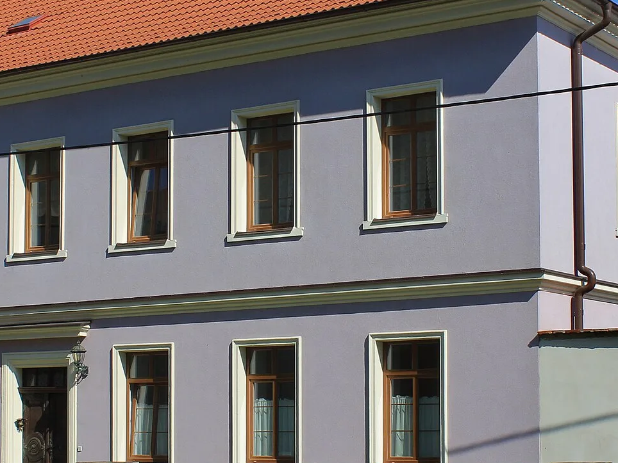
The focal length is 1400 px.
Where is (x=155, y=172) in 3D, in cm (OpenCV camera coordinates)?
(-242, -93, 2196)

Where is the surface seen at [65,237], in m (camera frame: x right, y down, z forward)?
(-3.96, 0.09, 22.66)

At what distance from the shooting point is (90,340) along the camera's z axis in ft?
72.8

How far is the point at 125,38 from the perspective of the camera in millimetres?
22260

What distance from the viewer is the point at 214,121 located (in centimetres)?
2110

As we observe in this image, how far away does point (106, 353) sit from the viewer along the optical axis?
22.0 meters

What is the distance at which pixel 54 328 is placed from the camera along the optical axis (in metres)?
22.4

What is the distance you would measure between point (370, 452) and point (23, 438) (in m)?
6.86

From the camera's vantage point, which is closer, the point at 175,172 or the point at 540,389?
the point at 540,389

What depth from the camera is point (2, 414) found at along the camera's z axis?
23069mm

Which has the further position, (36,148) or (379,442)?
(36,148)

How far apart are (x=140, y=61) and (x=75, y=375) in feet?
16.7

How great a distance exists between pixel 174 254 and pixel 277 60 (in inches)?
134

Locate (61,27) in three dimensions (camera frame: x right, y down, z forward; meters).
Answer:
(-4.30, -3.55, 24.16)

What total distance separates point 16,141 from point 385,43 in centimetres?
726

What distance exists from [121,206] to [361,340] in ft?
16.4

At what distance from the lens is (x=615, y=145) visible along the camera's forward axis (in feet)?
66.9

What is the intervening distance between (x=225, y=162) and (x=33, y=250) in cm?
427

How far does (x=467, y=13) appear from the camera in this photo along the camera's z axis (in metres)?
18.7

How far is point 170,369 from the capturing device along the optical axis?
21284mm

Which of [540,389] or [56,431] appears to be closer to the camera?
[540,389]
